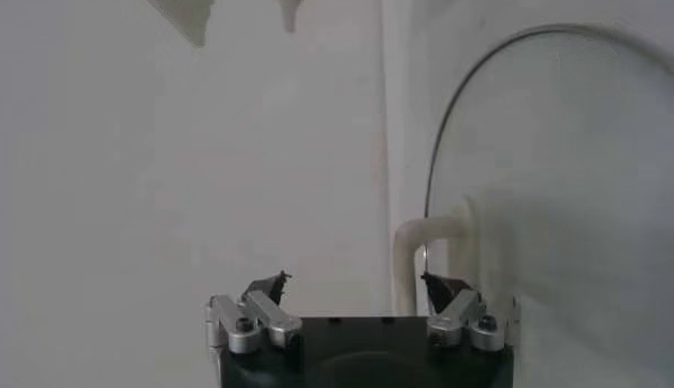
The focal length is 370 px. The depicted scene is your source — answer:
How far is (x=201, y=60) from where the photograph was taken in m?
0.47

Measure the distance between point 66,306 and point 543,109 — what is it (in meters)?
0.58

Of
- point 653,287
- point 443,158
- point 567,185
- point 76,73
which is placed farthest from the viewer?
point 76,73

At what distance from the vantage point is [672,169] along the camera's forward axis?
0.12m

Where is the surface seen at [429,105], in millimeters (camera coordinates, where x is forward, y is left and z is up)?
(343, -86, 82)

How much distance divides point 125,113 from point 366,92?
316 mm

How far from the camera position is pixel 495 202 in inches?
9.44

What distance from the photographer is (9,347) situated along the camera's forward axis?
472 mm

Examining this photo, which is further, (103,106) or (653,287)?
(103,106)

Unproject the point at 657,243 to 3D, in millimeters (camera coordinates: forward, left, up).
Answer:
(129, -113, -17)

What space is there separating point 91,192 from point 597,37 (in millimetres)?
536

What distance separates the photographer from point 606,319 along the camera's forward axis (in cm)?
15.1

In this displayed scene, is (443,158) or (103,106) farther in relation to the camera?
(103,106)

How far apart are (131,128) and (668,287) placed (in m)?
0.53

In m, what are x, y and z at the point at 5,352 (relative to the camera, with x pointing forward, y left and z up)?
(0.472, 0.432, -0.206)

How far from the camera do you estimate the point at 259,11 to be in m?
0.48

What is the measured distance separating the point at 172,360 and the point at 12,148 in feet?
1.12

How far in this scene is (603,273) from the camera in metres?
0.15

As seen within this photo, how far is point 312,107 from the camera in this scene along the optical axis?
1.660 feet

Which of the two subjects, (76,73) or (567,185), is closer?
(567,185)

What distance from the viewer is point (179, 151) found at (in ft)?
1.59

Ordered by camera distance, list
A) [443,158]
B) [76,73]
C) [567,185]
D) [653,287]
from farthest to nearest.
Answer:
[76,73]
[443,158]
[567,185]
[653,287]
